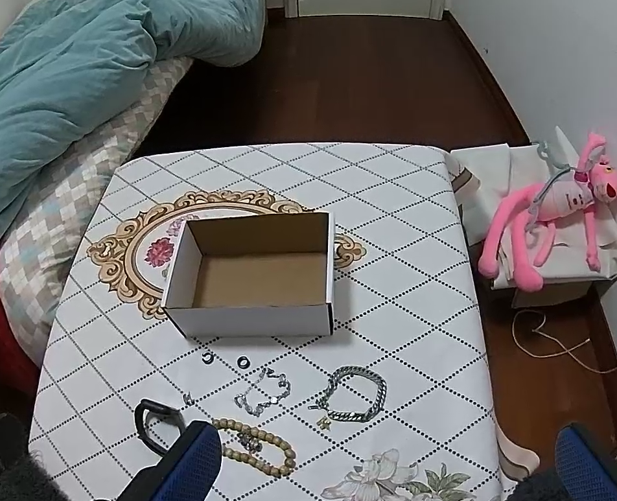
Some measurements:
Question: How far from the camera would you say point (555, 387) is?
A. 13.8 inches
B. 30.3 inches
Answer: B

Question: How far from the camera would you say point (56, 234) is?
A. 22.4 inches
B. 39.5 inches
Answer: A

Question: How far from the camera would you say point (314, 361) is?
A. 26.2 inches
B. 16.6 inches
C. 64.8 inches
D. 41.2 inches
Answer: B

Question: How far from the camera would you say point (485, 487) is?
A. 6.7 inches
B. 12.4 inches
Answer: B

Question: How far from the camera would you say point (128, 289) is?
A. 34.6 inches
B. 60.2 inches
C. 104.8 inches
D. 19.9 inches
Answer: D

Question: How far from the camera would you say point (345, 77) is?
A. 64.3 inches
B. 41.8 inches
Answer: A

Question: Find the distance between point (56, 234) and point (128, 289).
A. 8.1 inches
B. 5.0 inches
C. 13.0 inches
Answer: A

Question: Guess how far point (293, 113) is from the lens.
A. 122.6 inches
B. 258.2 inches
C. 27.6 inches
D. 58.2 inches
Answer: D

